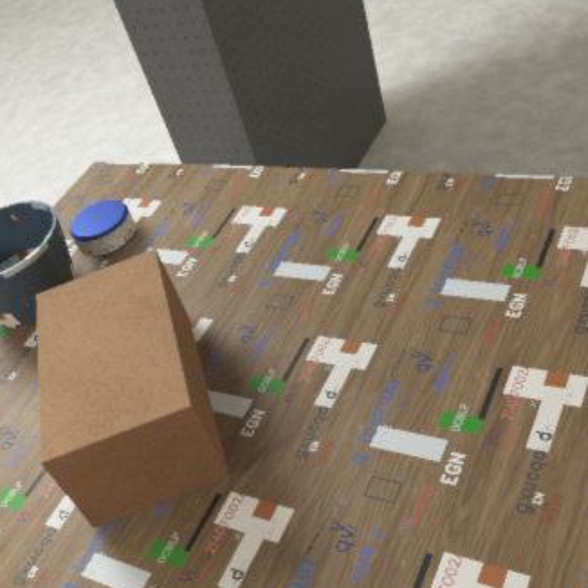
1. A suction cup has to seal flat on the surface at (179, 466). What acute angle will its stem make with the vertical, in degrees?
Approx. 90 degrees.
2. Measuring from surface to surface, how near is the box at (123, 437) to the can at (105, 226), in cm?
Approx. 18.4 cm.
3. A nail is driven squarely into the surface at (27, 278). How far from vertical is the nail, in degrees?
Approx. 80 degrees.
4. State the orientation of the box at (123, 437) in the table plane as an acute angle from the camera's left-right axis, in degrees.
Approx. 75 degrees.
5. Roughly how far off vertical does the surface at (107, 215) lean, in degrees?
Approx. 90 degrees.
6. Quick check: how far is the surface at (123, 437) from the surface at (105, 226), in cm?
Approx. 44.6 cm.
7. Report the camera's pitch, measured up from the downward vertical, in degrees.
Approx. 50 degrees.
